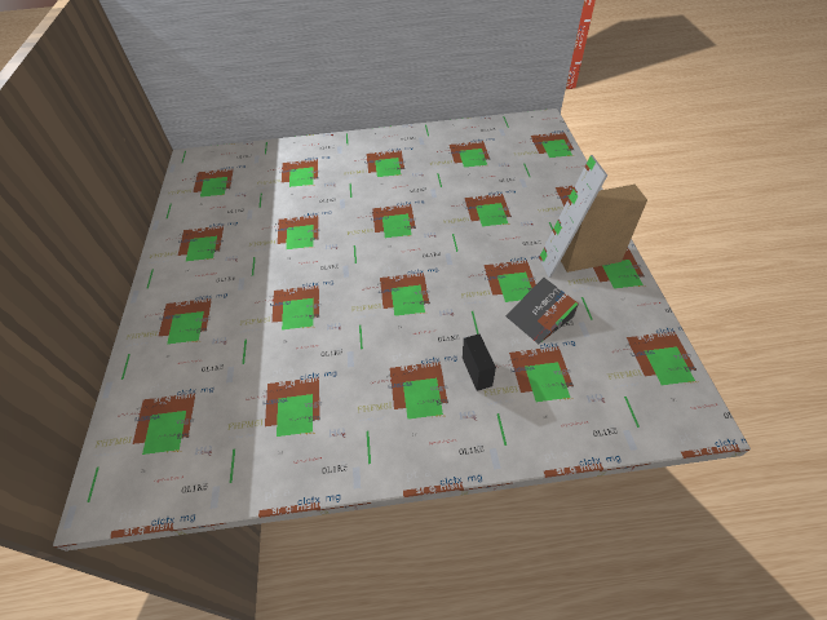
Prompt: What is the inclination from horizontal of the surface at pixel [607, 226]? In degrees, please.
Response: 90 deg

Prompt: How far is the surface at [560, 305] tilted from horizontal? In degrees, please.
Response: 23 deg

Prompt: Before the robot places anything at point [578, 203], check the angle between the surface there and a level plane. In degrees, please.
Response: 78 deg

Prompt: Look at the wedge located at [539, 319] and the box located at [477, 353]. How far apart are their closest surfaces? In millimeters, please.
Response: 89 mm

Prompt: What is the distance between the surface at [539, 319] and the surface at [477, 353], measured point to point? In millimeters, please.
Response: 154 mm

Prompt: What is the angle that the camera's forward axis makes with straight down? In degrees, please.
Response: 38 deg

